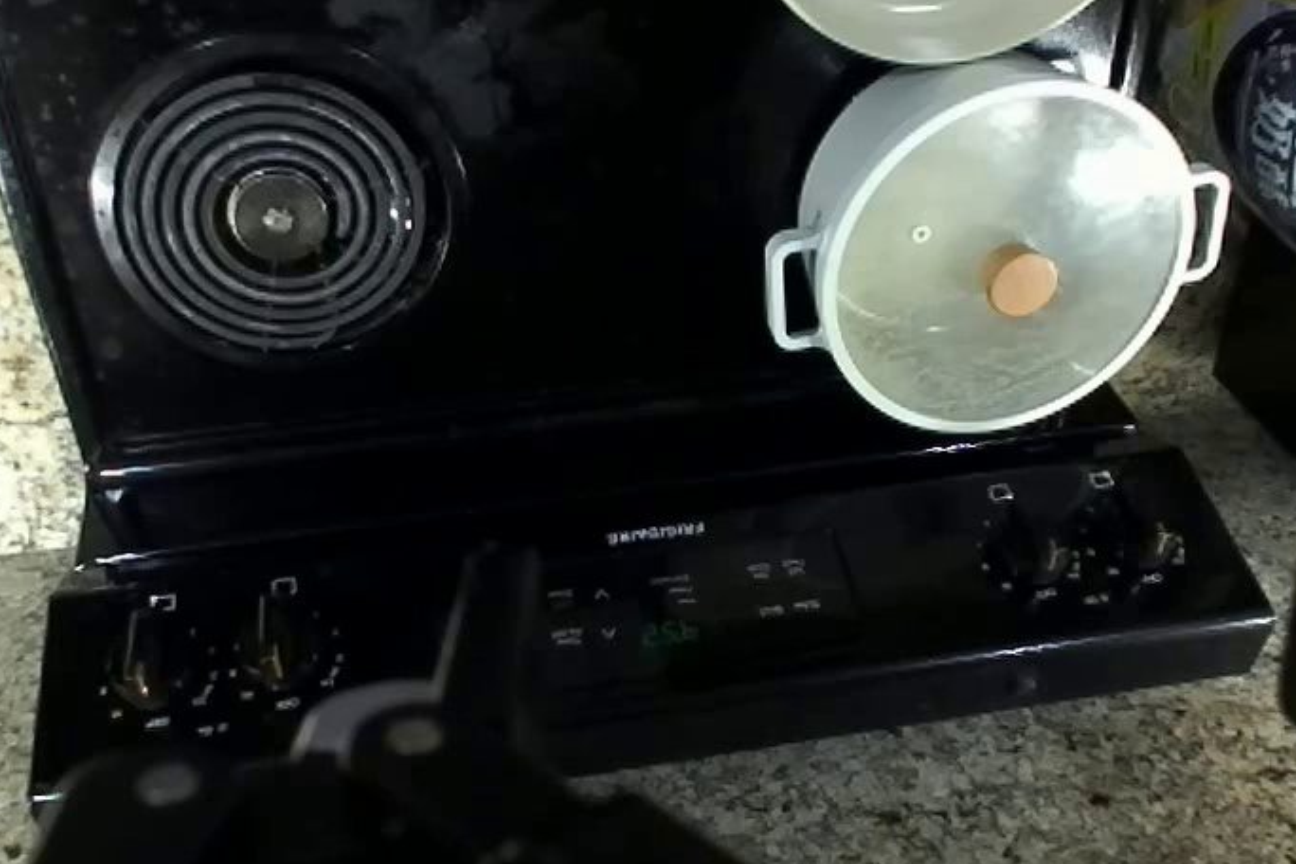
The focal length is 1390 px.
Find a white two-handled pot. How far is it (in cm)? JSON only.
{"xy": [1010, 215], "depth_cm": 86.4}
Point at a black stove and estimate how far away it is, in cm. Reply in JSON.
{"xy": [404, 86], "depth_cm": 83.0}
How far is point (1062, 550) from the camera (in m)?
0.93
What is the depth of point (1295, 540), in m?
1.04
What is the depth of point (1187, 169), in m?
0.85
